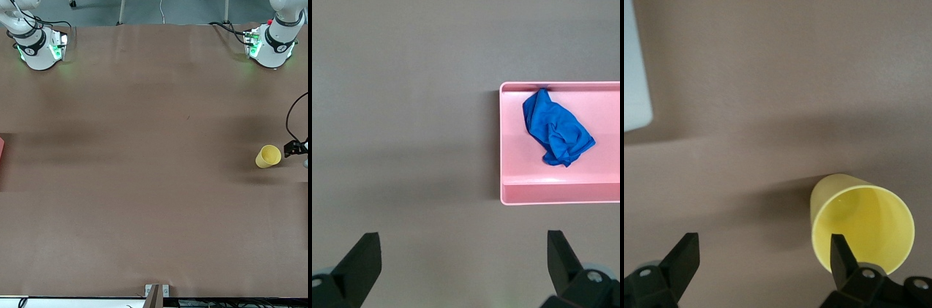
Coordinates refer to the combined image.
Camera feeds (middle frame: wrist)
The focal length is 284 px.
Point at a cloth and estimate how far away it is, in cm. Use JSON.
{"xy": [556, 127], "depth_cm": 59.7}
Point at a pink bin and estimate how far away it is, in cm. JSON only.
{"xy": [580, 194], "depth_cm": 60.8}
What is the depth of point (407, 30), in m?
0.618
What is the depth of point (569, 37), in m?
0.624
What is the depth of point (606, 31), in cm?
62.3
